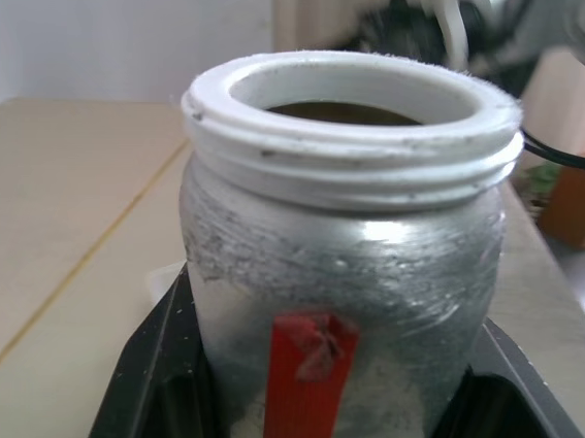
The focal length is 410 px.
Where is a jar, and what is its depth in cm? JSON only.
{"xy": [268, 192], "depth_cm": 5.1}
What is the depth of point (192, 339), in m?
0.065
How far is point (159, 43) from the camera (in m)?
0.825
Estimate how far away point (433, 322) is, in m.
0.054
